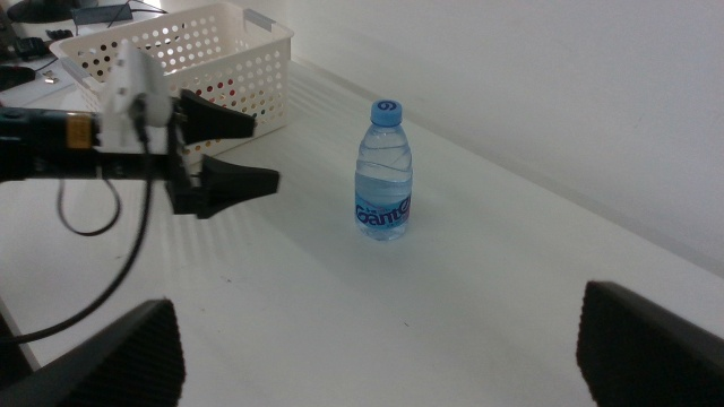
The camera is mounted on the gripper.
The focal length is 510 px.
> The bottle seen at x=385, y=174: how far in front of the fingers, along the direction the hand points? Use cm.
about 41.9 cm
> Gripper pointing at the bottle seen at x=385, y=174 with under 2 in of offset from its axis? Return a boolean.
false
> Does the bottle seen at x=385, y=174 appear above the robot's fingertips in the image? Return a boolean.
true
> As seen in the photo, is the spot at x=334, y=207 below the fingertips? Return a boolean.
false
